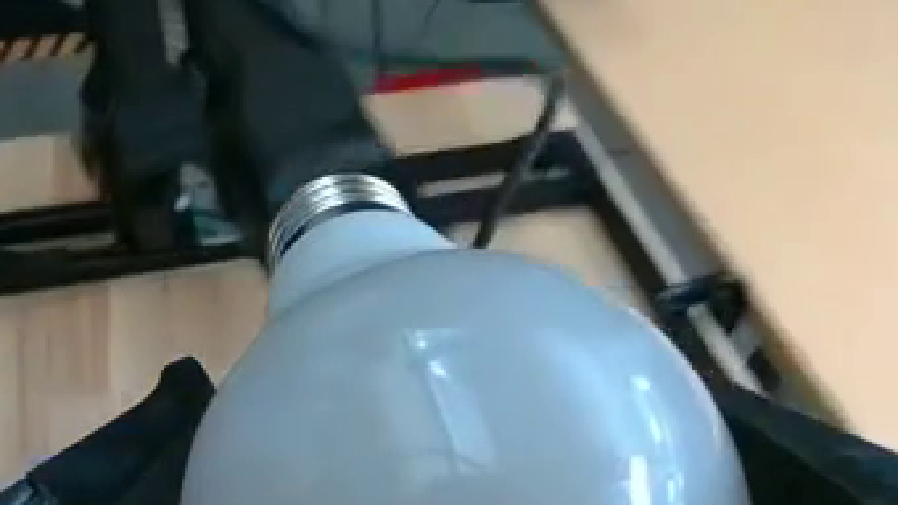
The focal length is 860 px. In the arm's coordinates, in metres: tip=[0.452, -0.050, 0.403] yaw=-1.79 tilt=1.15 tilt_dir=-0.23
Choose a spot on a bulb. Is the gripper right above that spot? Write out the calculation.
Bulb: at (463, 479)
Where the gripper would land: (445, 402)
Error right in the picture: about -0.003 m
Error up in the picture: about -0.026 m
Picture right, in the arm's axes = (cos(yaw), sin(yaw)) = (cos(-1.79), sin(-1.79)) = (-0.217, -0.976)
Picture up, in the arm's axes = (-sin(yaw), cos(yaw)) = (0.976, -0.217)
Move = error right * picture right + error up * picture up = -0.003 * (-0.217, -0.976) + (-0.026) * (0.976, -0.217) = (-0.025, 0.009) m
Goal = tip + move = (0.452, -0.050) + (-0.025, 0.009) = (0.427, -0.041) m
Distance to move = sqrt((-0.025)^2 + 0.009^2) = 0.027 m
Lined up (within 0.02 m)? 0.027 >= 0.02, so no
